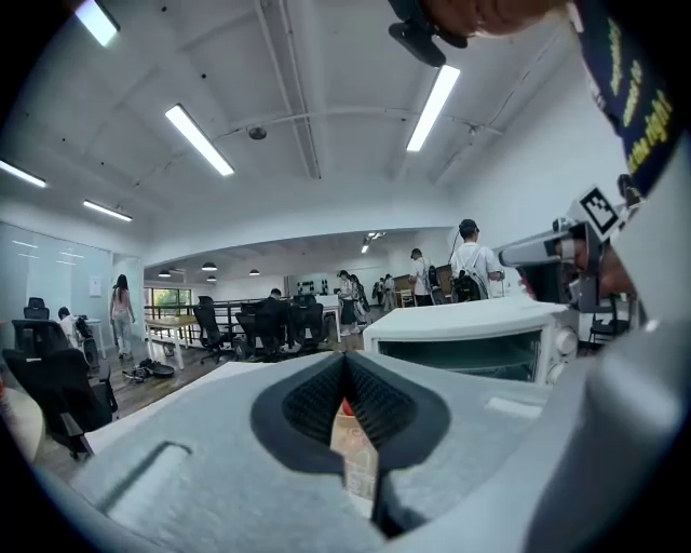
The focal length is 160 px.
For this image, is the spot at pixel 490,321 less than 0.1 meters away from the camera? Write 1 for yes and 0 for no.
0
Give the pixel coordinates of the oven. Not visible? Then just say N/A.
476,336
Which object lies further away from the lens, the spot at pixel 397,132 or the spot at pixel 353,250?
spot at pixel 353,250
